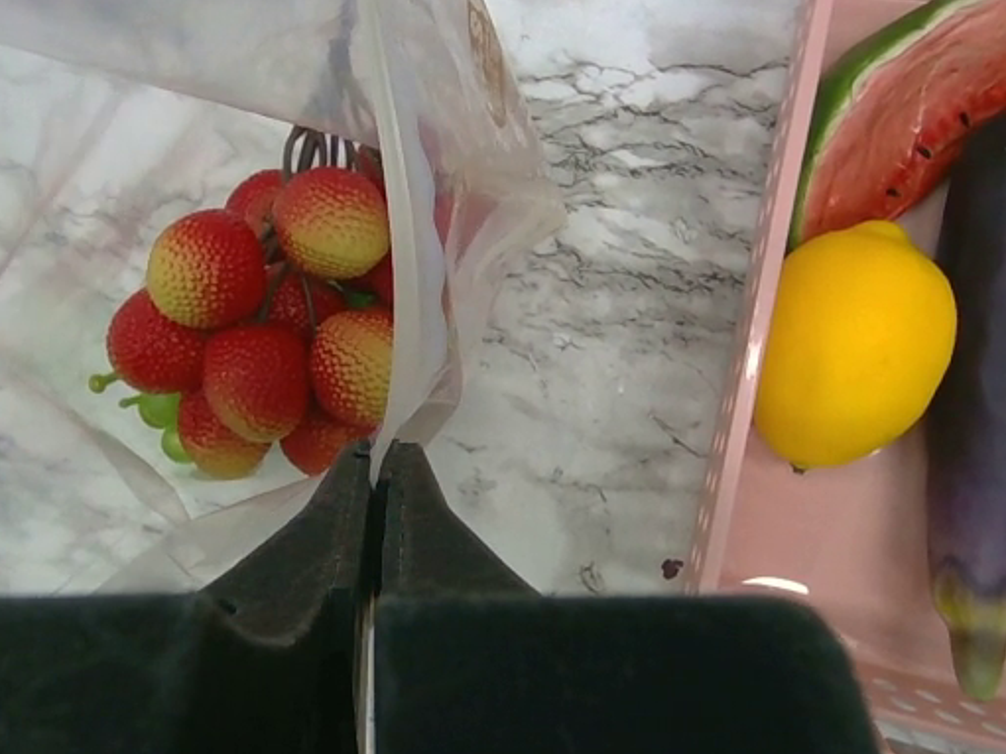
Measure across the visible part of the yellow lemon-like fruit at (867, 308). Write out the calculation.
True size: about 8.7 cm
Edges: (833, 465), (886, 222)
Size in pixels = sqrt((886 - 833)^2 + (465 - 222)^2) = 249 px
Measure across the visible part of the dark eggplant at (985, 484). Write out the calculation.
True size: about 20.2 cm
Edges: (985, 125), (985, 697)
Size in pixels = 697 - 125 = 572 px
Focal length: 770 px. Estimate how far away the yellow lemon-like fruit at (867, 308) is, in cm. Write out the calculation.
Depth = focal length * true size / size in pixels = 770 * 8.7 / 249 = 26.9 cm
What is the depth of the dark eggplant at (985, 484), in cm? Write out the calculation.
Depth = focal length * true size / size in pixels = 770 * 20.2 / 572 = 27.2 cm
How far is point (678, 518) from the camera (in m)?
0.321
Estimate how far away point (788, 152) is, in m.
0.240
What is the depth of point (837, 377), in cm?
25.3
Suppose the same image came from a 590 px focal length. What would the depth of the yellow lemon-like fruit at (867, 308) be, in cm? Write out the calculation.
Depth = focal length * true size / size in pixels = 590 * 8.7 / 249 = 20.6 cm
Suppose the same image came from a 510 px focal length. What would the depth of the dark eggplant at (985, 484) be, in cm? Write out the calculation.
Depth = focal length * true size / size in pixels = 510 * 20.2 / 572 = 18.0 cm
